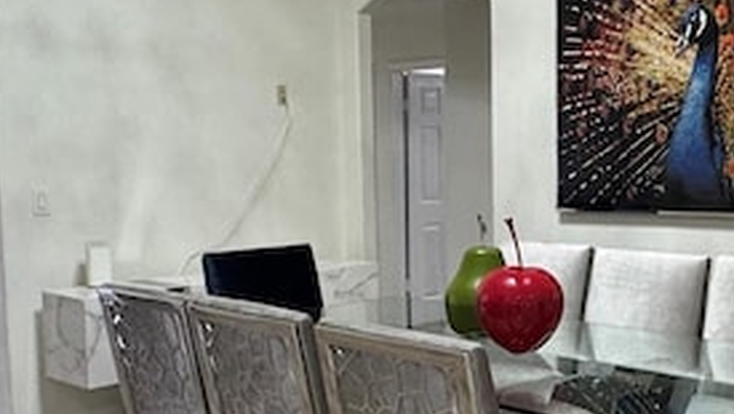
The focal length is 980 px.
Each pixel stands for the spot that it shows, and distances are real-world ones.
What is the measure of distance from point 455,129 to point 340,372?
4740 millimetres

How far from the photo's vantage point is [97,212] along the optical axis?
491cm

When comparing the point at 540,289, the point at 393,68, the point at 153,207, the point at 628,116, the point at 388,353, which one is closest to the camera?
the point at 388,353

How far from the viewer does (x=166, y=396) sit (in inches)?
119

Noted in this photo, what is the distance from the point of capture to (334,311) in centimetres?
418

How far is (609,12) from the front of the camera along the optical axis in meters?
4.31

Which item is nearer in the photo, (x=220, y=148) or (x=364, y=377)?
(x=364, y=377)

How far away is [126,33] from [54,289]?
4.19 feet

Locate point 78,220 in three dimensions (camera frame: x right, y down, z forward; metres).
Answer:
(-1.33, 0.07, 4.85)

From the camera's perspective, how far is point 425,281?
731 centimetres

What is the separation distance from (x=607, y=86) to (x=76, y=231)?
2563 mm

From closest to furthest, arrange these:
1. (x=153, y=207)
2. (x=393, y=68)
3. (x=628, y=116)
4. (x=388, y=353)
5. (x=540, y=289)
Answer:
(x=388, y=353), (x=540, y=289), (x=628, y=116), (x=153, y=207), (x=393, y=68)

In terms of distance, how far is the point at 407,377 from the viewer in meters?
2.09

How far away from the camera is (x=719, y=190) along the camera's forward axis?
3.95 metres

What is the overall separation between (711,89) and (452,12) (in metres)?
2.98

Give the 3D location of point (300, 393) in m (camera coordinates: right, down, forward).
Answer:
(-0.16, 0.47, 2.47)

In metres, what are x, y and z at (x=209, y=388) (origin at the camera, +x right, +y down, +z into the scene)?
(-0.43, 0.51, 2.83)

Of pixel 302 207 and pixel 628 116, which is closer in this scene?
pixel 628 116

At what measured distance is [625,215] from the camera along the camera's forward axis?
171 inches

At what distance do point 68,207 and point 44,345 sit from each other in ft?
2.13

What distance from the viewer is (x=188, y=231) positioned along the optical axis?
17.1ft

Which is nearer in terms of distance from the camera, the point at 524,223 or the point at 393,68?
the point at 524,223

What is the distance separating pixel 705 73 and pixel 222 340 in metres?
2.37
